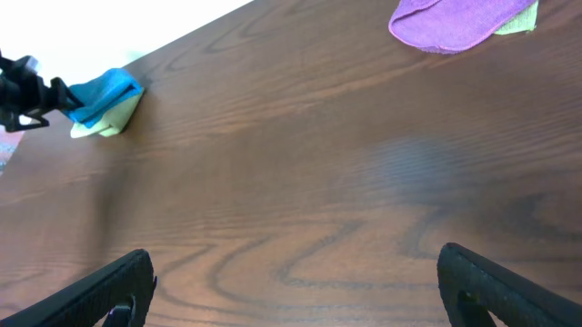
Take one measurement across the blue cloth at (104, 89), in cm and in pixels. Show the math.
Actual span ~ 14.8 cm
Edges: (67, 116), (128, 73)
Apparent span = sqrt((128 - 67)**2 + (116 - 73)**2) = 75 px
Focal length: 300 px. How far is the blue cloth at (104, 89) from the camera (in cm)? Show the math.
Depth = focal length * actual span / apparent span = 300 * 14.8 / 75 = 59.2 cm
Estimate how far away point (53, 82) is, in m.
0.550
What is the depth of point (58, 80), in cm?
55.5
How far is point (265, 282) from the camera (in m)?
0.331
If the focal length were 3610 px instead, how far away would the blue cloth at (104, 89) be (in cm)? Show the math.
Depth = focal length * actual span / apparent span = 3610 * 14.8 / 75 = 712.4 cm
